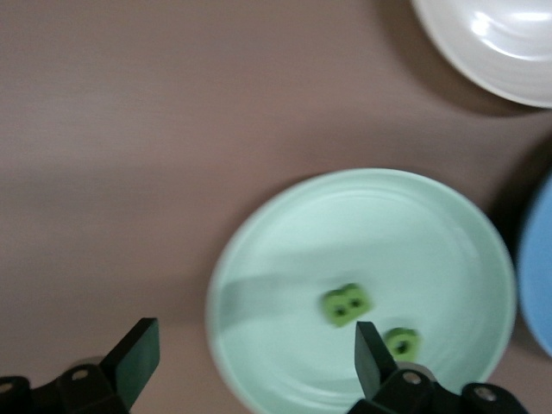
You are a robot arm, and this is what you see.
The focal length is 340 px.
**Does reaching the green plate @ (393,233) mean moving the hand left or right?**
right

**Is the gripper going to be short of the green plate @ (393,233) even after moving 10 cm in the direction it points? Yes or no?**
no

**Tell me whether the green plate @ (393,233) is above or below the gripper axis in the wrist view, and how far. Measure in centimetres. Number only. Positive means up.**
4.3

